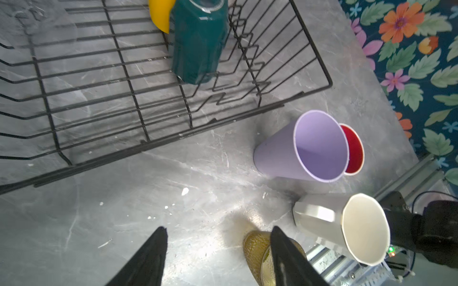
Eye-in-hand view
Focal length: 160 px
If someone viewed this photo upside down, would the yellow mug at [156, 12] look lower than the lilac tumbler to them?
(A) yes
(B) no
(A) yes

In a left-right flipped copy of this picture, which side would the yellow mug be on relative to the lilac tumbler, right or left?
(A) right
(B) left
(A) right

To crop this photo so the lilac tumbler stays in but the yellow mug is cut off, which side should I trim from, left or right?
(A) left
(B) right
(A) left

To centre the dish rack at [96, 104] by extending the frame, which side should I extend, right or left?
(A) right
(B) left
(B) left

